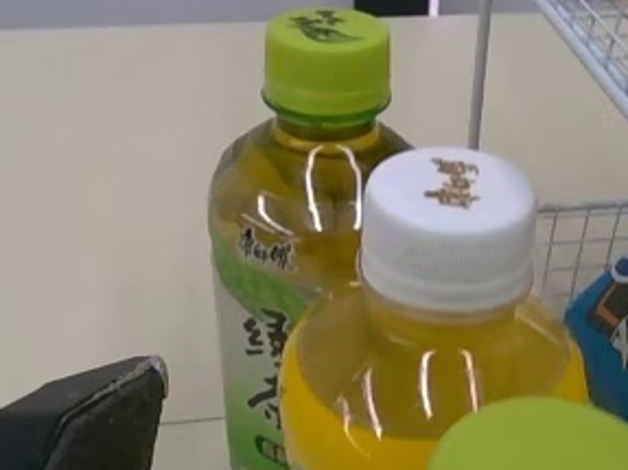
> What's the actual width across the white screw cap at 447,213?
2.8 centimeters
